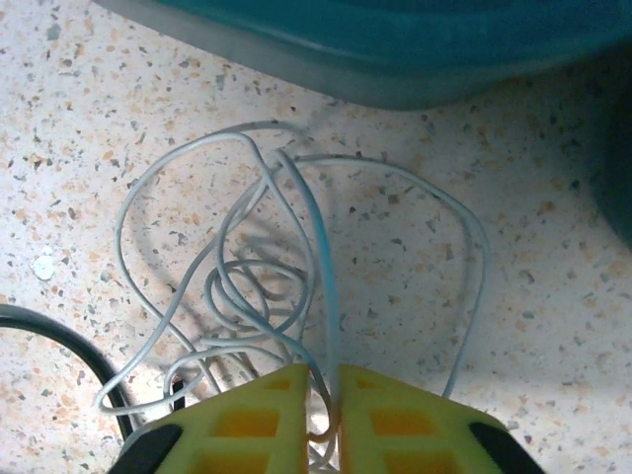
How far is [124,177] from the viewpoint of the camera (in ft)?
0.378

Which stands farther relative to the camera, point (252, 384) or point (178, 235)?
point (178, 235)

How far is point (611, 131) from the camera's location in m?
0.097

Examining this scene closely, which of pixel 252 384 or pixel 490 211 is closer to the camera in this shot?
pixel 252 384

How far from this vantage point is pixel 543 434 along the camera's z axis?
106mm

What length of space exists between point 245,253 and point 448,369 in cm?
6.7

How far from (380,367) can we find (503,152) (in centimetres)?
6.8

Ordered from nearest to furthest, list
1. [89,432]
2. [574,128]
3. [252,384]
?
[252,384] → [574,128] → [89,432]

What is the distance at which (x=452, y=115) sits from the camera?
10.4 centimetres

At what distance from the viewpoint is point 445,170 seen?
0.344 ft

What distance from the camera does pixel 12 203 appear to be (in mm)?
120

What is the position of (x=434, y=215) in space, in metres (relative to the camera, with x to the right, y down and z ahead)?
(0.032, -0.007, 0.106)

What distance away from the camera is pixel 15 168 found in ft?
0.391

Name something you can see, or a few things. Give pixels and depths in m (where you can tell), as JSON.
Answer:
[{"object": "teal tray", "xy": [395, 39], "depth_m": 0.041}, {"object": "white cable", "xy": [257, 286]}]

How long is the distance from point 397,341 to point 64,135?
0.117 m

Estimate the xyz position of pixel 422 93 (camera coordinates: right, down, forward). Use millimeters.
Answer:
(21, -29, 77)

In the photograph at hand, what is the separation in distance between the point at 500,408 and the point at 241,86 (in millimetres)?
116

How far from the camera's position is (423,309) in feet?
0.354
